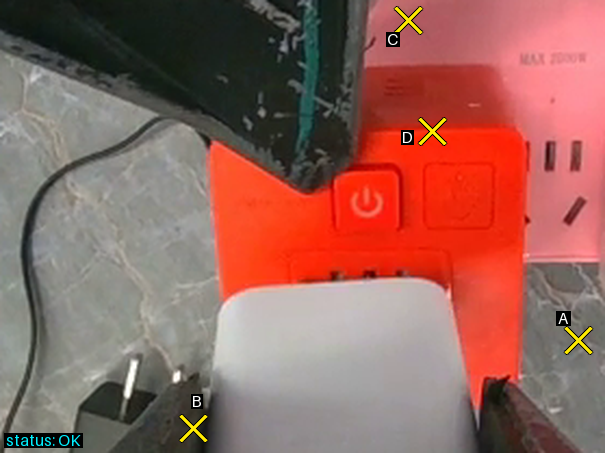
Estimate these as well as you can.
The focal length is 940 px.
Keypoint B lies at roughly 12.4 centimeters from the camera.
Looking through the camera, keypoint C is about 21.9 centimeters away.
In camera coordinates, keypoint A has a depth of 26.8 centimeters.
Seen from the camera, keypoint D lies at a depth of 16.9 centimeters.
